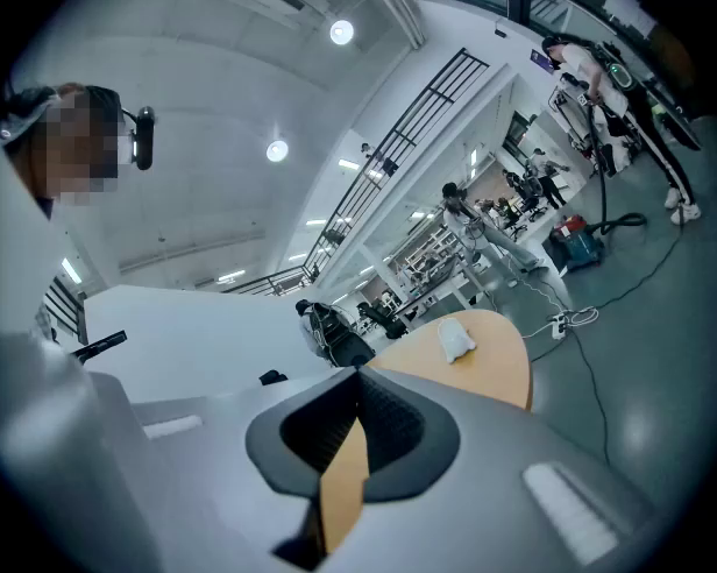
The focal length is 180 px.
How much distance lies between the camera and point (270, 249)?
6.633 meters

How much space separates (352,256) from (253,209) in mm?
3391

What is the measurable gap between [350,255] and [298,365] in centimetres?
302.5

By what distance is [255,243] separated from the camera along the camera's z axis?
5903 millimetres

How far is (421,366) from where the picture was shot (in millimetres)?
627

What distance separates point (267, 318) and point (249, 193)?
3.605 m

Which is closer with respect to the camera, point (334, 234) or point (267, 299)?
point (267, 299)

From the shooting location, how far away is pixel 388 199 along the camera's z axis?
369.0 cm

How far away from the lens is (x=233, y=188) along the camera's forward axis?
3.740m

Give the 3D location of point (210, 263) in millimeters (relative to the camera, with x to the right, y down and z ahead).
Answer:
(-5306, -788, 5234)

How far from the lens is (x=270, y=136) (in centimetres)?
314.0

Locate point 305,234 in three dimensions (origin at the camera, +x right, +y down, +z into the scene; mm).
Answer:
(-2227, -2168, 7082)

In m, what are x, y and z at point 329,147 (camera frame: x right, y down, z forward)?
(-0.824, -3.905, 4.159)

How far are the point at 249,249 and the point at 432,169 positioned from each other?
640.3 cm

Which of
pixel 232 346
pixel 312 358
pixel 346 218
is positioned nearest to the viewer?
pixel 232 346

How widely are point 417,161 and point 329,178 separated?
321.5 centimetres

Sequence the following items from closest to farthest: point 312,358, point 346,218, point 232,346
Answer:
point 232,346
point 312,358
point 346,218

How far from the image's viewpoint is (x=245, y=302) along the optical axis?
2981mm

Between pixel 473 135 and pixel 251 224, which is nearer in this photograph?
pixel 473 135

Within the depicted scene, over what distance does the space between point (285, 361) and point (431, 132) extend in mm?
5098

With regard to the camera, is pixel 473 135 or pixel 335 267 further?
pixel 335 267

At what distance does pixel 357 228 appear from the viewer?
13.918 feet

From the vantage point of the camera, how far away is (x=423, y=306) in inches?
150.57
